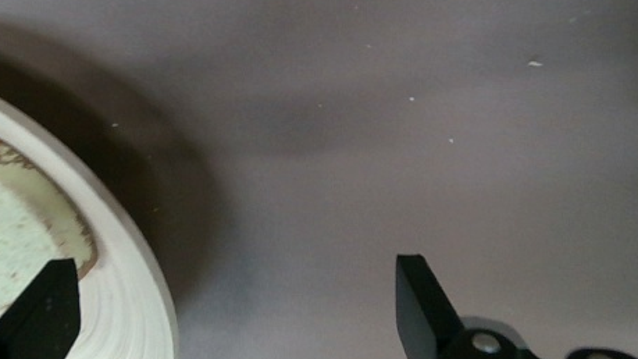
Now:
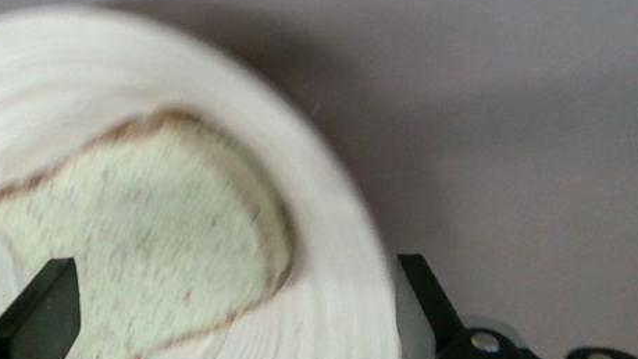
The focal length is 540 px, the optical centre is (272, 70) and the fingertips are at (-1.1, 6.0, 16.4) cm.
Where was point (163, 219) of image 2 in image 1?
out of view
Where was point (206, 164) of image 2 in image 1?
[2, 187]
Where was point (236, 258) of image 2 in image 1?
[43, 254]
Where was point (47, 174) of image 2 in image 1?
out of view
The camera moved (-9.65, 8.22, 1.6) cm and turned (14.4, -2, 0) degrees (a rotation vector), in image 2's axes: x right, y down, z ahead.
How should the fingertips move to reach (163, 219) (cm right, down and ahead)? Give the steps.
Same point in image 1: out of view, so can't triangulate
Estimated depth ≈ 24.6 cm
Right of the camera = (x - centre x) × depth / focal length = (163 - 272) × 24.6 / 540 = -5.0 cm
Down from the camera = (y - centre y) × depth / focal length = (219 - 70) × 24.6 / 540 = 6.8 cm
Offset = (right, down, depth) - fingertips = (-5.0, 6.8, 24.6) - (-1.1, 6.0, 16.4) = (-3.9, 0.8, 8.2) cm
Between the fingers? no
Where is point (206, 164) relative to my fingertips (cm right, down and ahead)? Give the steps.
Same point in image 1: (2, 187)
Lens distortion: small
With the camera's turn undone = (2, 187) rotated by (-14.4, 2, 0) degrees = (2, 337)
Disparity in x = 2 - 206 = -204 px
Pixels from centre = 2 - 272 = -270 px
Depth = (focal length × move right - pixels from centre × move ahead) / disparity = (540 × (-9.65) - (-270) × 1.6) / (-204) = (-5211 - (-432)) / (-204) = -4779 / (-204) = 23.4 cm
Right of the camera = (x - centre x) × depth / focal length = (206 - 272) × 23.4 / 540 = -2.9 cm
Down from the camera = (y - centre y) × depth / focal length = (164 - 70) × 23.4 / 540 = 4.1 cm
Offset = (right, down, depth) - fingertips = (-2.9, 4.1, 23.4) - (-1.1, 6.0, 16.4) = (-1.8, -1.9, 7.0) cm
Between the fingers? no
